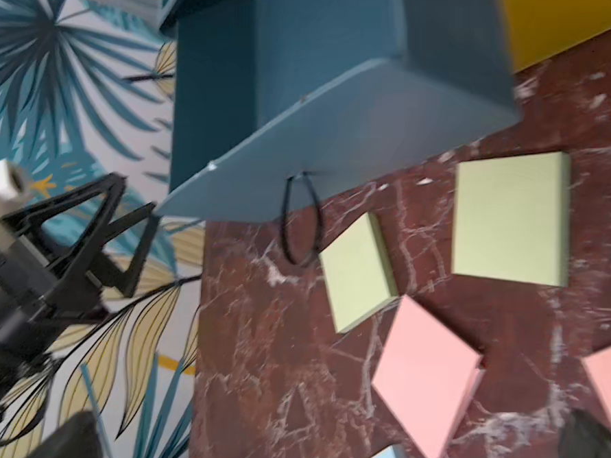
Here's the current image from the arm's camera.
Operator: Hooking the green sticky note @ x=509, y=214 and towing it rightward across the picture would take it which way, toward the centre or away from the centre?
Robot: away from the centre
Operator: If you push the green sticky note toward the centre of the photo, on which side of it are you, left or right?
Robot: right
